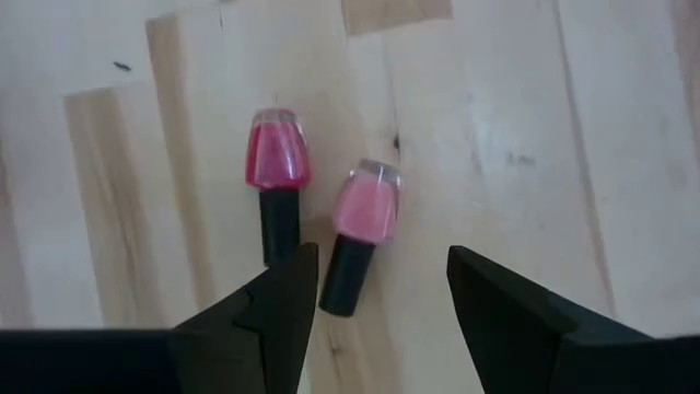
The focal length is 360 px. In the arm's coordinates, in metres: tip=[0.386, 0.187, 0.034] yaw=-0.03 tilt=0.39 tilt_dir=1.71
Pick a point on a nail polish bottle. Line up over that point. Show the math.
Nail polish bottle: pixel (365, 213)
Where the gripper would land: (380, 245)
Error right in the picture ≈ -0.006 m
Error up in the picture ≈ 0.014 m
Picture right, in the arm's axes = (cos(yaw), sin(yaw)) = (cos(-0.03), sin(-0.03)) = (1.000, -0.030)
Picture up, in the arm's axes = (-sin(yaw), cos(yaw)) = (0.030, 1.000)
Move = error right · picture right + error up · picture up = -0.006 · (1.000, -0.030) + 0.014 · (0.030, 1.000) = (-0.006, 0.014) m
Target = tip + move = (0.386, 0.187) + (-0.006, 0.014) = (0.380, 0.201) m
Length of the move = √((-0.006)² + 0.014²) = 0.015 m
Lined up before the move (within 0.02 m)? 0.015 < 0.02, so yes
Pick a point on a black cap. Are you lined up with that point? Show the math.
Black cap: pixel (351, 258)
Where the gripper would land: (380, 245)
Error right in the picture ≈ -0.012 m
Error up in the picture ≈ -0.005 m
Picture right, in the arm's axes = (cos(yaw), sin(yaw)) = (cos(-0.03), sin(-0.03)) = (1.000, -0.030)
Picture up, in the arm's axes = (-sin(yaw), cos(yaw)) = (0.030, 1.000)
Move = error right · picture right + error up · picture up = -0.012 · (1.000, -0.030) + (-0.005) · (0.030, 1.000) = (-0.012, -0.005) m
Target = tip + move = (0.386, 0.187) + (-0.012, -0.005) = (0.374, 0.182) m
Length of the move = √((-0.012)² + (-0.005)²) = 0.013 m
Lined up (within 0.02 m)? 0.013 < 0.02, so yes
